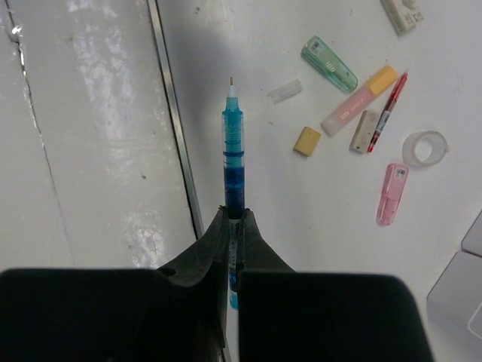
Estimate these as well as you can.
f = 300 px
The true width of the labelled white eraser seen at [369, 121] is 0.9 inches.
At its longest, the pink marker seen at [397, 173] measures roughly 3.3 inches.
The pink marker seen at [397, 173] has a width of 1.0 inches.
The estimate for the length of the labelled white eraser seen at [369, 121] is 2.2 inches.
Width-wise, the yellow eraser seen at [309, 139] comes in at 0.9 inches.
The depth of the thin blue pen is 4.9 inches.
